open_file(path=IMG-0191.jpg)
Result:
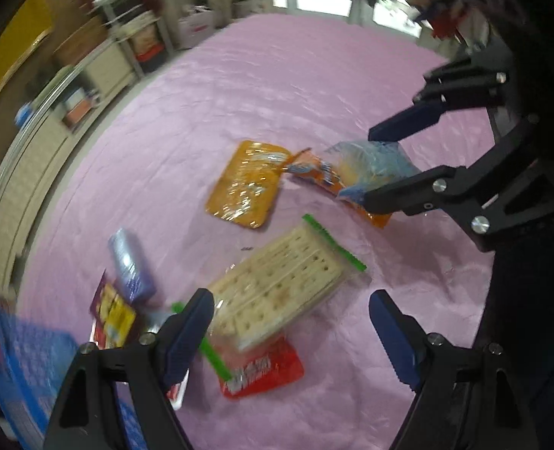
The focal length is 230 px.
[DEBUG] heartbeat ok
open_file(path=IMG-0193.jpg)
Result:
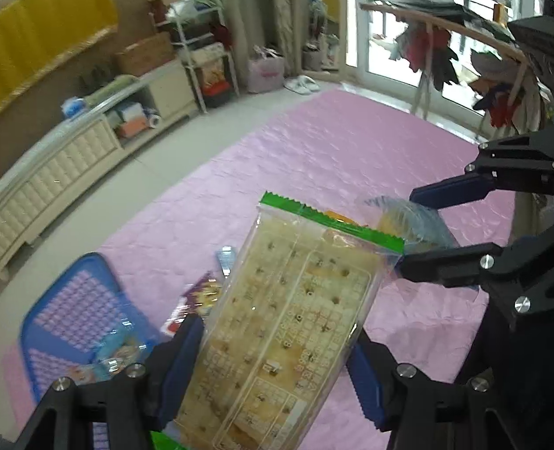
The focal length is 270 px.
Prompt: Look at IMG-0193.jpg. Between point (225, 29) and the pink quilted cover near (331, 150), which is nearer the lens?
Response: the pink quilted cover near (331, 150)

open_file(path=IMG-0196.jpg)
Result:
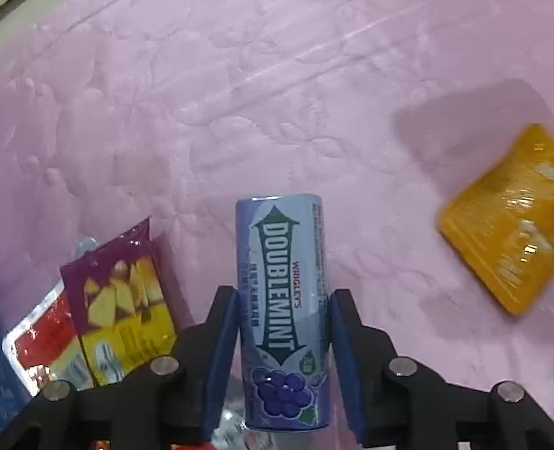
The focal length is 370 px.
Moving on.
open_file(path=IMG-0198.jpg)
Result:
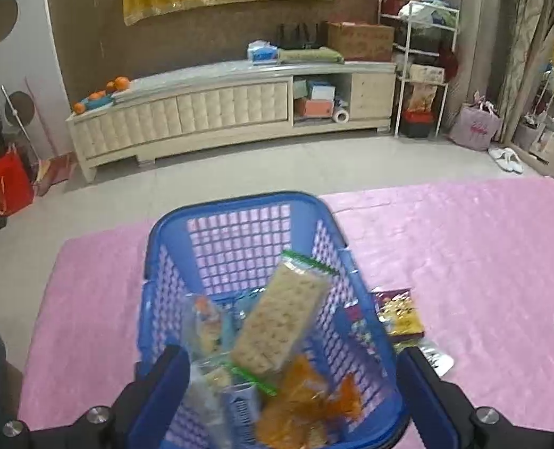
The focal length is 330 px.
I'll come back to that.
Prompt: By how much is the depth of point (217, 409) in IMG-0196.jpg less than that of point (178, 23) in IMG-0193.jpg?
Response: 42.0 inches

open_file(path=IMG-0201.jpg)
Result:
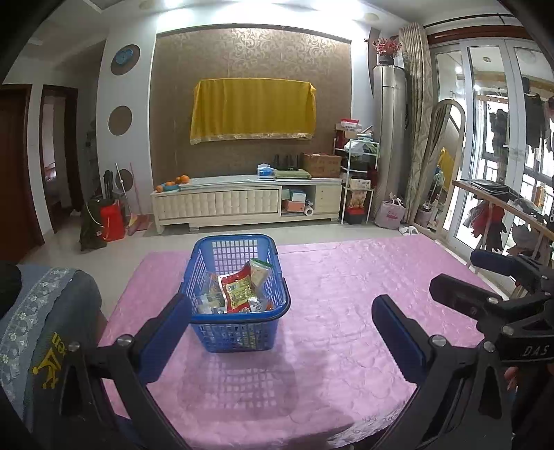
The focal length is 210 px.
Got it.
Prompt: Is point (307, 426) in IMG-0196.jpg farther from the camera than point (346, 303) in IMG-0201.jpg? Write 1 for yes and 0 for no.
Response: 0

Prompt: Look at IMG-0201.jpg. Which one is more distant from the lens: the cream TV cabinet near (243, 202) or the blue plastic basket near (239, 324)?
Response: the cream TV cabinet

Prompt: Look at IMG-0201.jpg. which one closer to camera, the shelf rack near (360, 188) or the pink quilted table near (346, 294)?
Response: the pink quilted table

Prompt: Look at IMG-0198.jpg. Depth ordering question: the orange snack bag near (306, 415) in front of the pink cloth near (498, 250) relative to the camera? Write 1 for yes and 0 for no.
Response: 1

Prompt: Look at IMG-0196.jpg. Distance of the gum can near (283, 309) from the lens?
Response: roughly 4.2 inches

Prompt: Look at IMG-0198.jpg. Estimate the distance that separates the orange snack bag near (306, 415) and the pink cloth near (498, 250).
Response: roughly 15.5 inches

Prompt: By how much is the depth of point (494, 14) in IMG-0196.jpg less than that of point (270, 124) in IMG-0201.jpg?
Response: 61.1 inches

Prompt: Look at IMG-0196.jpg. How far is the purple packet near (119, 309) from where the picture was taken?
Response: roughly 5.2 inches

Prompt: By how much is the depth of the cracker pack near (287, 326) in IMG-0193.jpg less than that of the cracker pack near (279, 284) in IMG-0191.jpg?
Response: 2.4 inches

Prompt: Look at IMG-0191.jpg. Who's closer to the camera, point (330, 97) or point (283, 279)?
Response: point (283, 279)

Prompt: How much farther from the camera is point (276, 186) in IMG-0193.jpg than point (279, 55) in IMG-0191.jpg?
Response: 5.7 inches

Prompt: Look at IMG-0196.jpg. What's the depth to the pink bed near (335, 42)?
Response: roughly 7.0 inches

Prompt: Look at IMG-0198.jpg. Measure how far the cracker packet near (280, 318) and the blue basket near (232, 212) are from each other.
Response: roughly 4.6 inches

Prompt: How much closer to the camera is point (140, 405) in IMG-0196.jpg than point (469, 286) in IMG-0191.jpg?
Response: 4.0 inches

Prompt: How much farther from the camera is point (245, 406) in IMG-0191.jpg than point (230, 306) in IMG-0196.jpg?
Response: 1.8 inches

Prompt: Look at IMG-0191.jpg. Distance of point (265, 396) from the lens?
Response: roughly 6.0 inches

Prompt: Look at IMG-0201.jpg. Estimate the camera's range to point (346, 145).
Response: roughly 66.8 inches

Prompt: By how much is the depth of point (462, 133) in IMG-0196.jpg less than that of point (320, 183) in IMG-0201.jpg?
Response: 64.4 inches

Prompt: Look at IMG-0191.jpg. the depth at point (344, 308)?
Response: roughly 6.8 inches

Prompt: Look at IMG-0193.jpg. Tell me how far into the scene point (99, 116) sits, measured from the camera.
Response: roughly 44.3 inches

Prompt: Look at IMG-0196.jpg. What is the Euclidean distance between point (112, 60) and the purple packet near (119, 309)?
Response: roughly 5.9 inches

